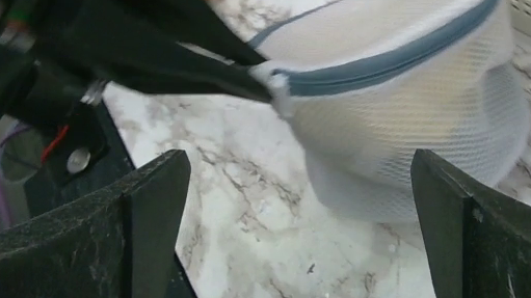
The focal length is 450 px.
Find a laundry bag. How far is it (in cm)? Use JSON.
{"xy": [390, 77], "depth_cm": 20.4}
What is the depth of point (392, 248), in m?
0.331
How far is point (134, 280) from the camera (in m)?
0.104
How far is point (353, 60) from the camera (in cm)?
20.4
